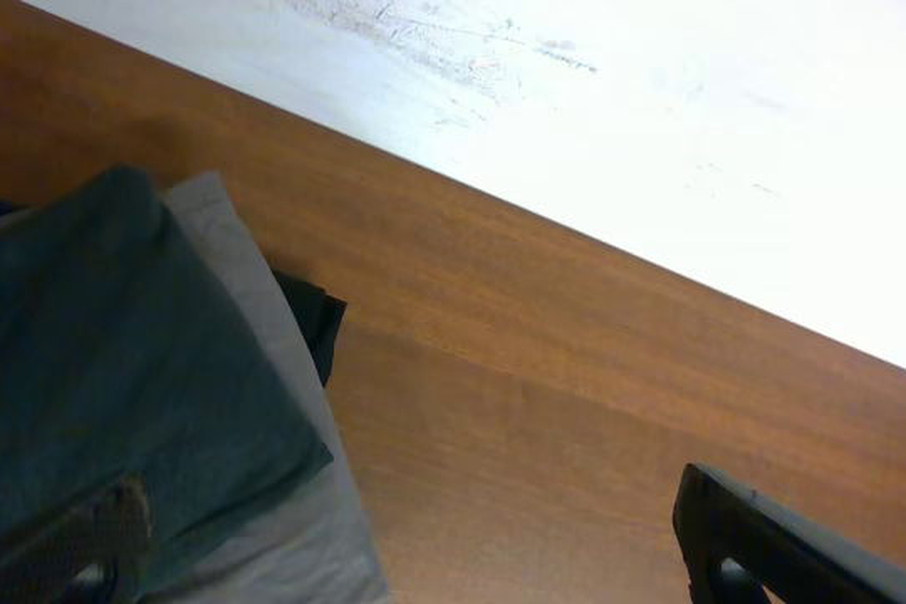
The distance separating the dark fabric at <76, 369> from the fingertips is 212 millimetres.
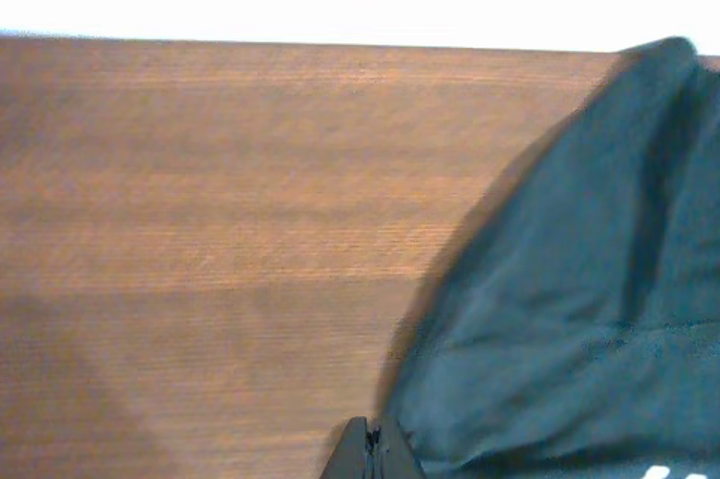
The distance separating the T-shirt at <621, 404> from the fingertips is 246 millimetres.
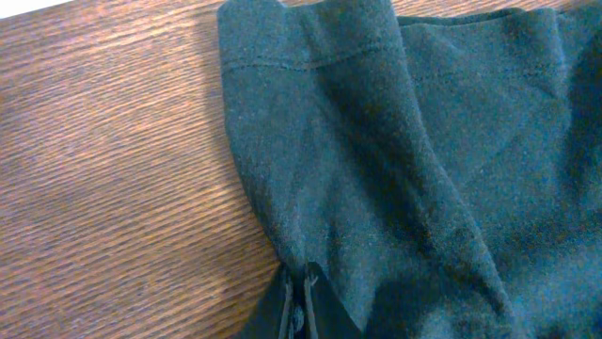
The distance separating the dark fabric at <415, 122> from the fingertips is 67 millimetres.
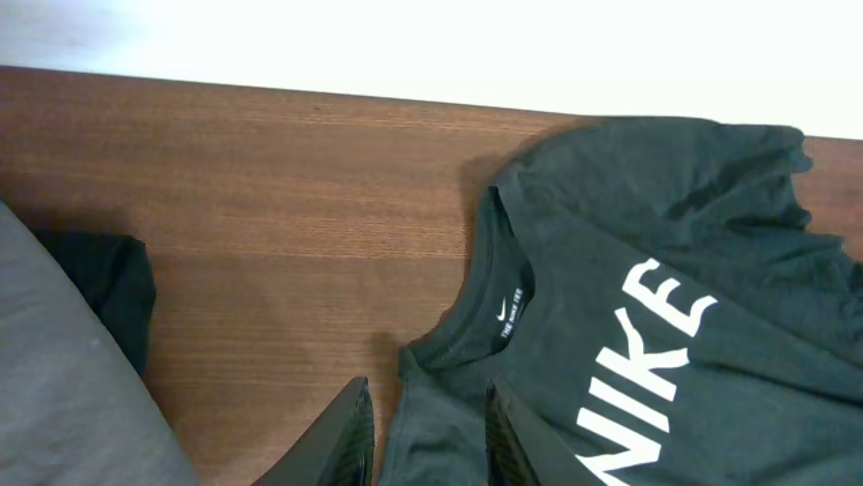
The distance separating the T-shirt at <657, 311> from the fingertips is 377 millimetres.
